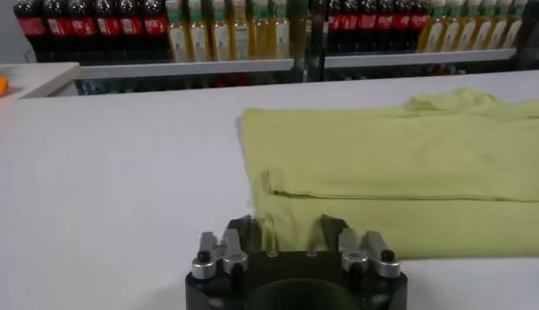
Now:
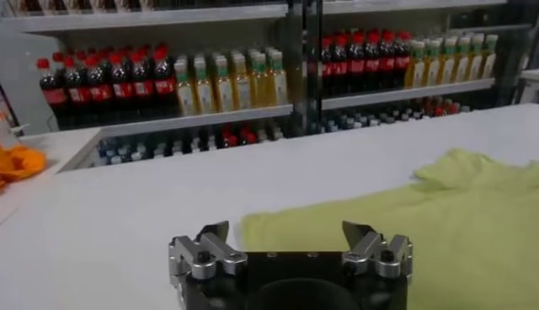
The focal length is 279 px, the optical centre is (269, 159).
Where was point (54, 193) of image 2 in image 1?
[8, 118]
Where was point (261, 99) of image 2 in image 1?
[260, 51]
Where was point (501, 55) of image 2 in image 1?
[527, 23]
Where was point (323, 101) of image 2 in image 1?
[327, 58]
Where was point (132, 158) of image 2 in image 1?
hidden
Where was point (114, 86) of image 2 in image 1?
[99, 20]
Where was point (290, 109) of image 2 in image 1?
[290, 64]
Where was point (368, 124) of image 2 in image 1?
hidden
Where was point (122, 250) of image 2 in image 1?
[69, 178]
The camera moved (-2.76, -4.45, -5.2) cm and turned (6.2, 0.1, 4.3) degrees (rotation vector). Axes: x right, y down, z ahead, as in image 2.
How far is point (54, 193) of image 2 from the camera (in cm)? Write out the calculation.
Match in image 1: (8, 118)
Lens distortion: small
Corrected for the turn = (8, 118) rotated by (-6.2, -0.1, -4.3) degrees = (8, 168)
Shift in x = 8 − 54 = -46 px
Pixels from centre = 8 − 269 = -261 px
Depth = (focal length × move right − pixels from centre × move ahead) ÷ shift = (279 × (-2.76) − (-261) × (-5.2)) ÷ (-46) = (-770.04 − 1357.2) ÷ (-46) = -2127.24 ÷ (-46) = 46.2 cm
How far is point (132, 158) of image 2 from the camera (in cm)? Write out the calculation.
Match in image 1: hidden, so can't triangulate
Depth ≈ 106.6 cm
